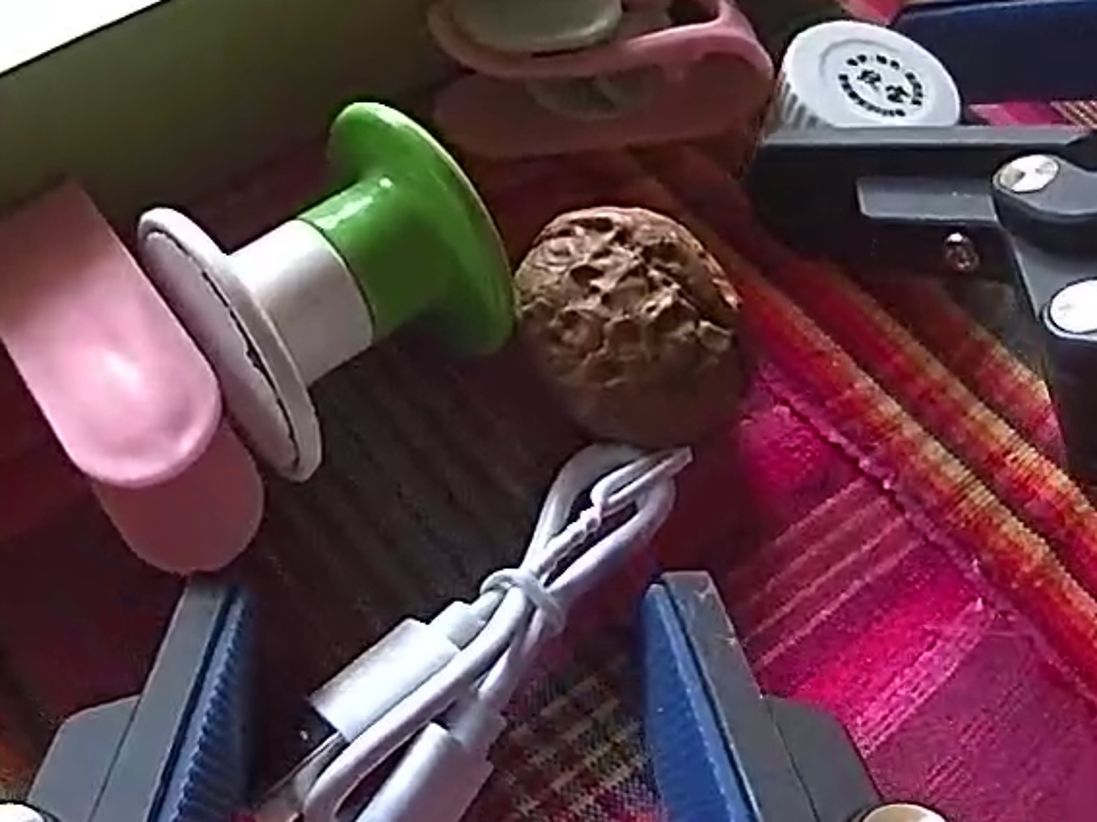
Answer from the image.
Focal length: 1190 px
how wide the walnut at (x=635, y=337) is? Use metres.
Answer:
About 0.024 m.
How far does the camera sit from the pink clip at (x=666, y=74)? Use metres.
Answer:
Approximately 0.162 m.
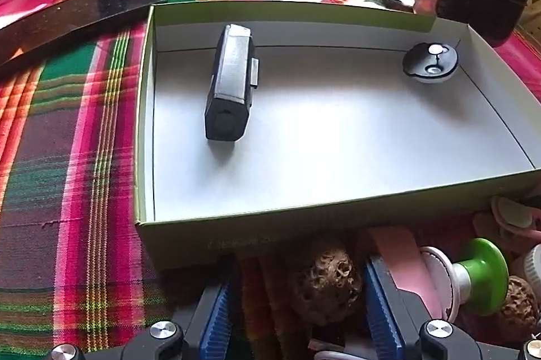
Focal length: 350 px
how wide the brown wrinkled walnut at (x=322, y=275) is? Use metres.
Answer:
About 0.023 m.
How far does the camera sit from the brown wrinkled walnut at (x=322, y=275)? Use metres.
Answer:
Approximately 0.104 m.
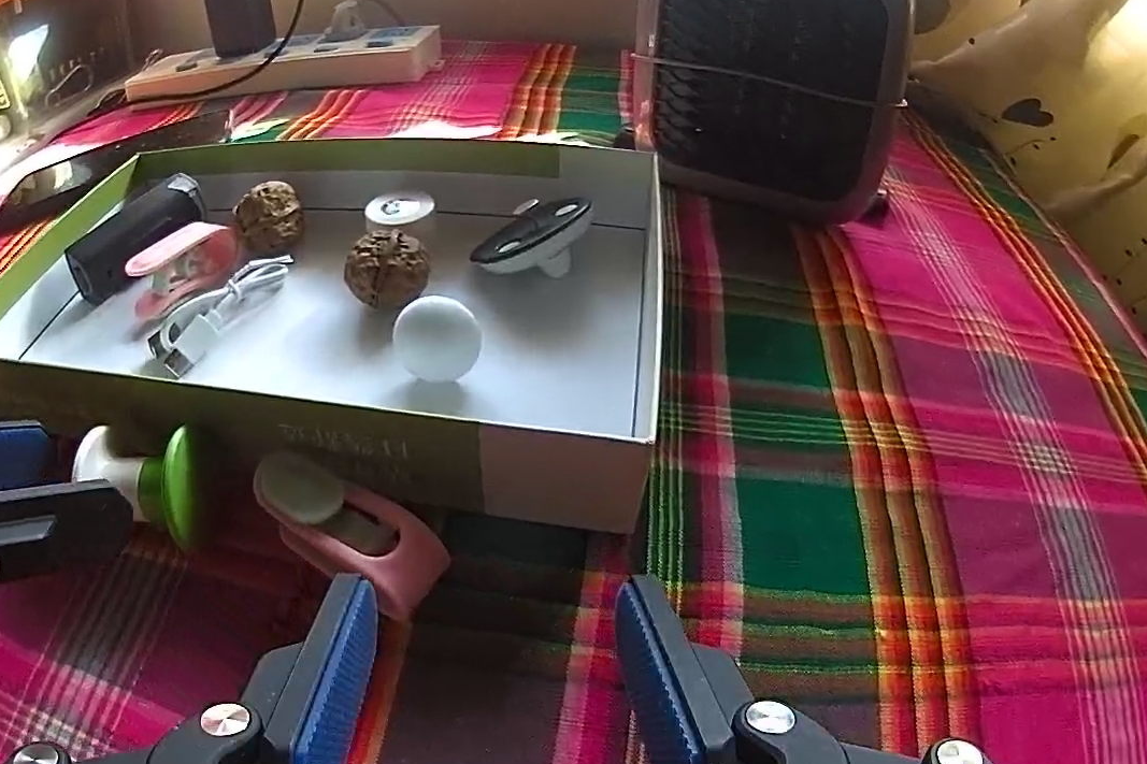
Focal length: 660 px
How far does the camera sit from the walnut at (x=384, y=264)? Use metres.
Answer:
Approximately 0.207 m.
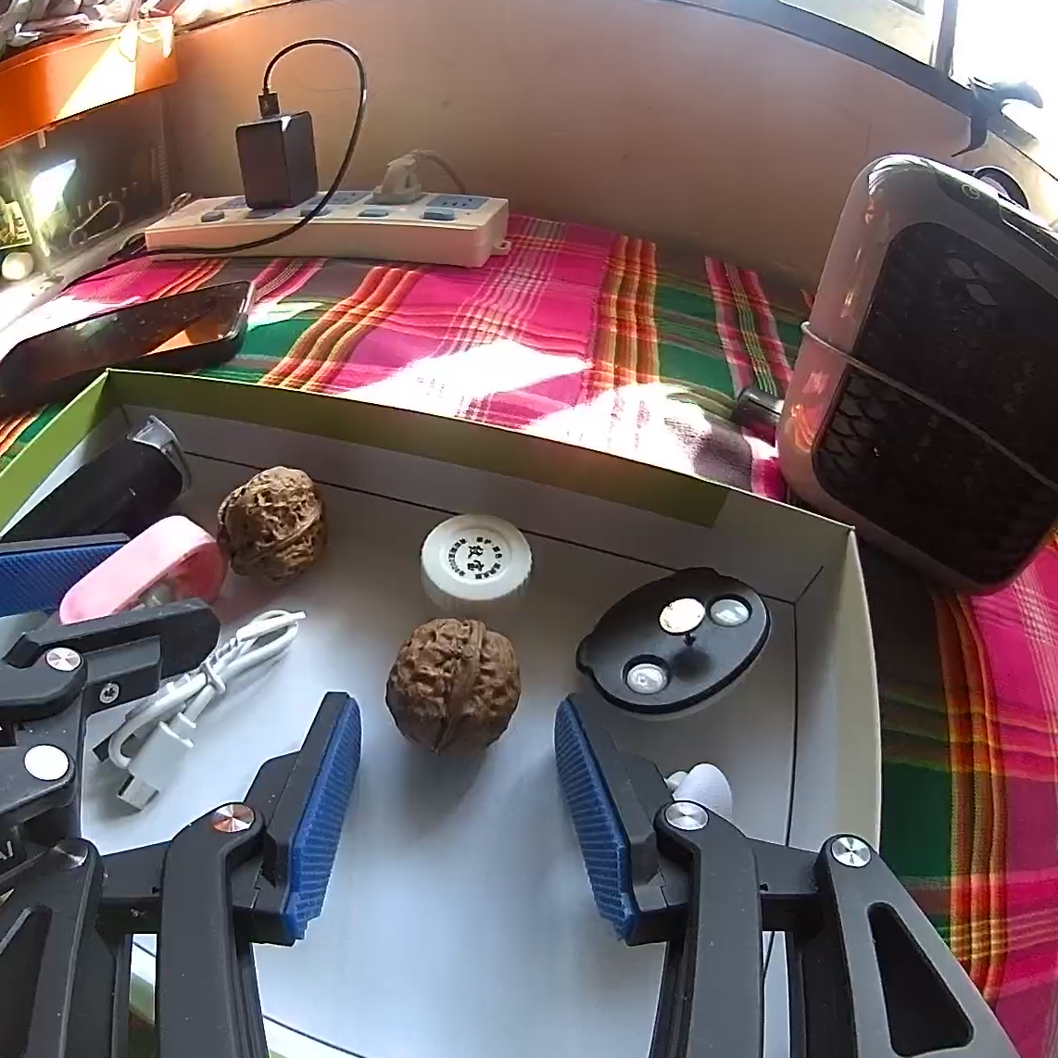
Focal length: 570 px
How far does the camera sit from the walnut at (x=454, y=677)? Use metres.
Answer:
Approximately 0.112 m.
